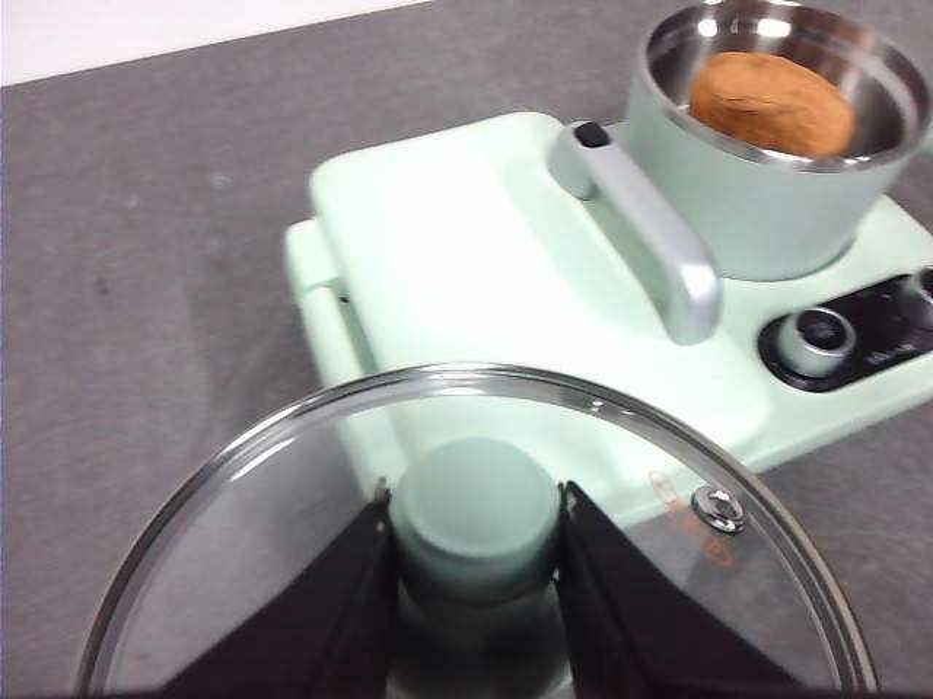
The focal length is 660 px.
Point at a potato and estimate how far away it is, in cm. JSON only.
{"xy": [771, 104], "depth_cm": 35.6}
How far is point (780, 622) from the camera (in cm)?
14.3
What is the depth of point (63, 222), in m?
0.48
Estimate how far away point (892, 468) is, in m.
0.38
